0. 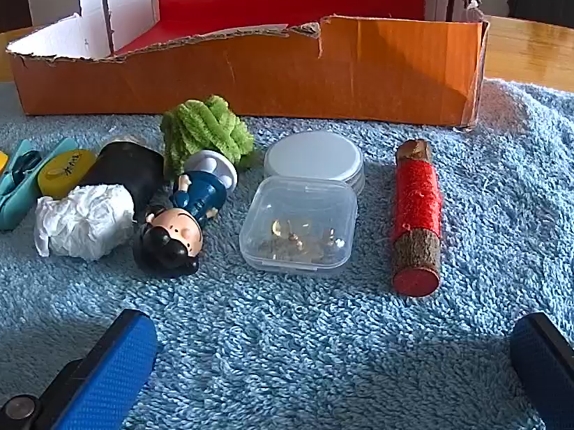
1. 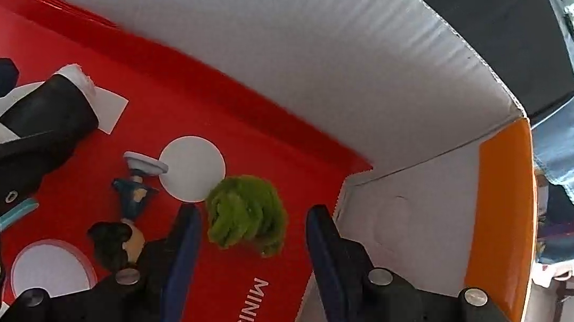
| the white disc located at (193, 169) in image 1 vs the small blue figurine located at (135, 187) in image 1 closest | The small blue figurine |
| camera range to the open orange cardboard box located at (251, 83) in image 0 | 0.194 meters |
